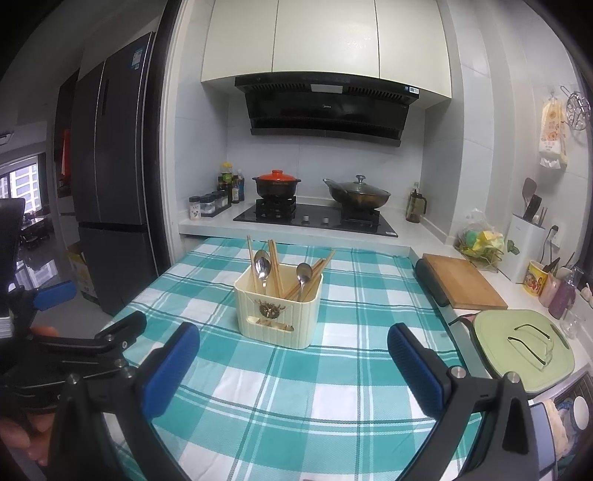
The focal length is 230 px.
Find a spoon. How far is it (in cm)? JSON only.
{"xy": [262, 259], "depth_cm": 49.8}
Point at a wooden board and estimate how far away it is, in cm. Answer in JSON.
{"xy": [466, 288], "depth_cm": 50.3}
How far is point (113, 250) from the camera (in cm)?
103.2
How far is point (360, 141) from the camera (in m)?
1.19
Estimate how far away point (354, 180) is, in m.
1.29
